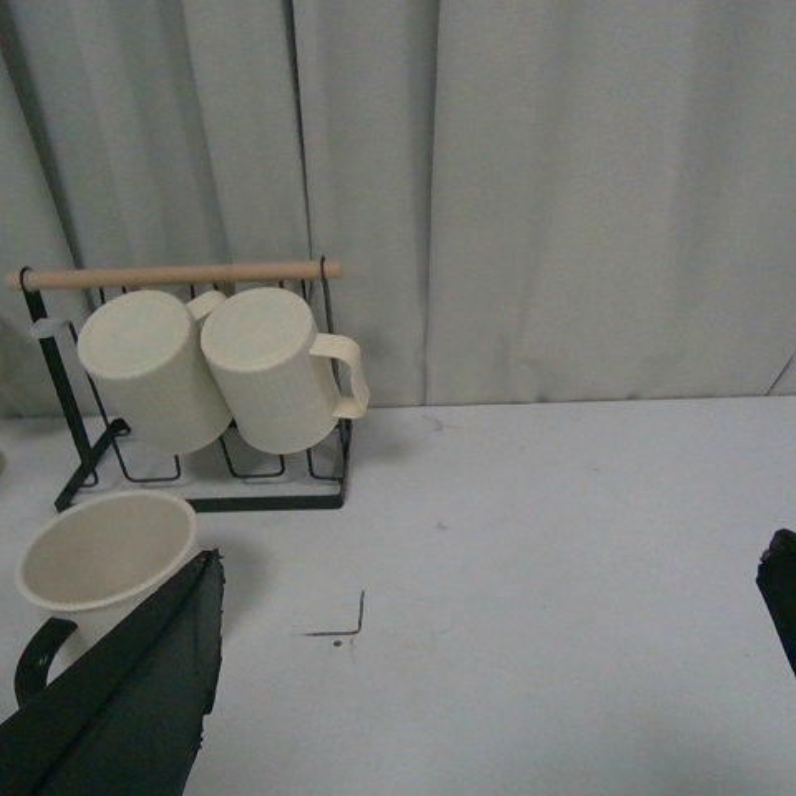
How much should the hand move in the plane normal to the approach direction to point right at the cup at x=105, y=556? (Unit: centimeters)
You'd move 19.7 centimeters left and 21.2 centimeters down.
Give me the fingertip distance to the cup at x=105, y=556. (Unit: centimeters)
36.7 centimeters away.
